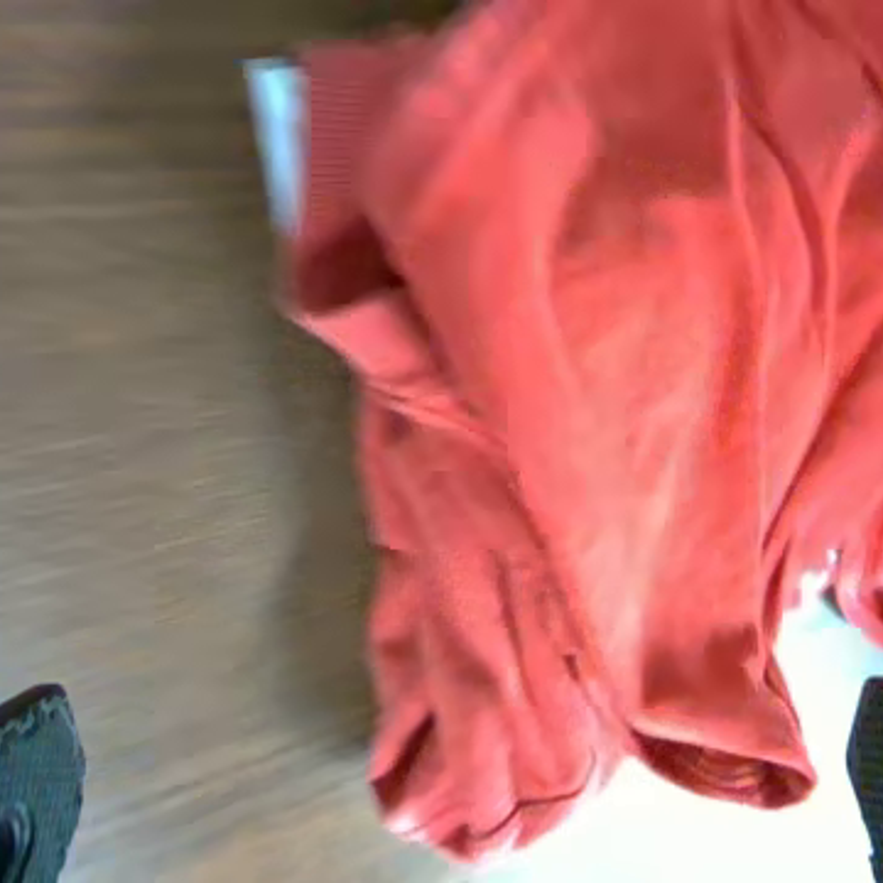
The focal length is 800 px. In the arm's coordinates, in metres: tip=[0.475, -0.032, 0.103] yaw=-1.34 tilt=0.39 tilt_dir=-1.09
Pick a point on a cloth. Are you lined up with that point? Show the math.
Cloth: pixel (771, 268)
Spot straight below the gripper: (295, 426)
Error right in the picture ~ 0.109 m
Error up in the picture ~ 0.038 m
Picture right, in the arm's axes = (cos(yaw), sin(yaw)) = (cos(-1.34), sin(-1.34)) = (0.229, -0.973)
Picture up, in the arm's axes = (-sin(yaw), cos(yaw)) = (0.973, 0.229)
Move = error right * picture right + error up * picture up = 0.109 * (0.229, -0.973) + 0.038 * (0.973, 0.229) = (0.062, -0.097) m
Goal = tip + move = (0.475, -0.032) + (0.062, -0.097) = (0.537, -0.129) m
Length of the move = sqrt(0.062**2 + (-0.097)**2) = 0.115 m
Lined up (within 0.02 m)? 0.115 >= 0.02, so no
